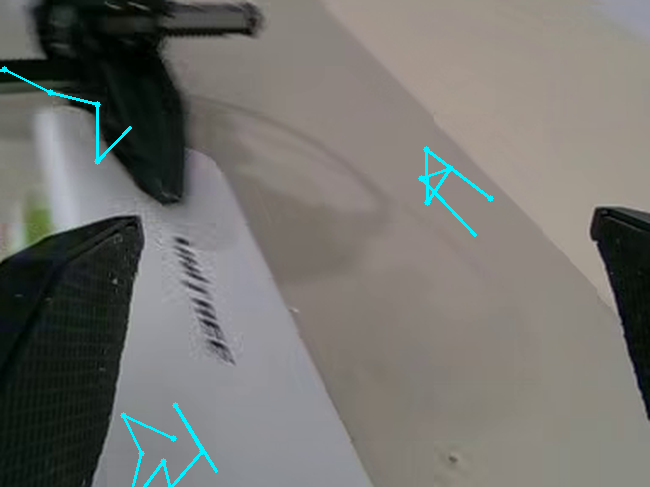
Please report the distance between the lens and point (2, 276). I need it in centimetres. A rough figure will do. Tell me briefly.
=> Along the camera's viewing axis, point (2, 276) is 7 cm out.
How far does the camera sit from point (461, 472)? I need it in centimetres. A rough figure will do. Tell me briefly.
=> Point (461, 472) sits 24 cm from the camera.
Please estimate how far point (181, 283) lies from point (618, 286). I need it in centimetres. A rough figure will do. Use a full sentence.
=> The direct distance between point (181, 283) and point (618, 286) works out to 15 cm.
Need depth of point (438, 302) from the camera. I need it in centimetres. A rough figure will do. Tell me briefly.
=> Judging by eye, point (438, 302) is 30 cm from the camera.
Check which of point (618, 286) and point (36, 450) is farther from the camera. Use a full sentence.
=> Seen from the camera, of point (618, 286) and point (36, 450) the further one is point (618, 286).
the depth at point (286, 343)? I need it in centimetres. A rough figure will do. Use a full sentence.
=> In this image, the depth of point (286, 343) is roughly 22 cm.
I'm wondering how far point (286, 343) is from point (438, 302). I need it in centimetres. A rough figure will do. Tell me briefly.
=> distance from point (438, 302) to point (286, 343) is roughly 10 cm
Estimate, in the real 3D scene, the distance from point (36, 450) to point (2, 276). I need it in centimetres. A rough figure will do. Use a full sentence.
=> Measured point to point, point (36, 450) and point (2, 276) are 2 cm apart.
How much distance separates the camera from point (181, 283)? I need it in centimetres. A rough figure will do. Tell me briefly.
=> The camera depth at point (181, 283) is 22 cm.
